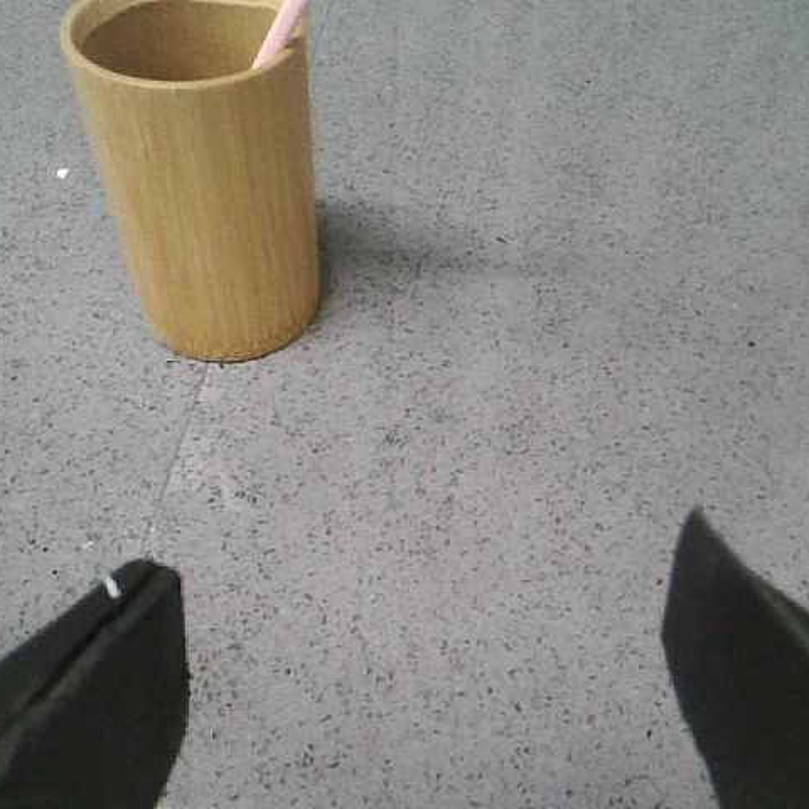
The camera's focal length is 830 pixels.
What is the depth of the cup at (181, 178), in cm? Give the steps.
Actual size: about 7.6 cm
Endpoints: (103, 183), (312, 172)
Apparent size = sqrt((312 - 103)^2 + (183 - 172)^2) = 209 px
Distance from the camera = focal length * actual size / apparent size = 830 * 7.6 / 209 = 30.2 cm
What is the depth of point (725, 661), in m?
0.096
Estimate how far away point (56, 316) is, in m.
0.376
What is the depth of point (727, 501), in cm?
32.1
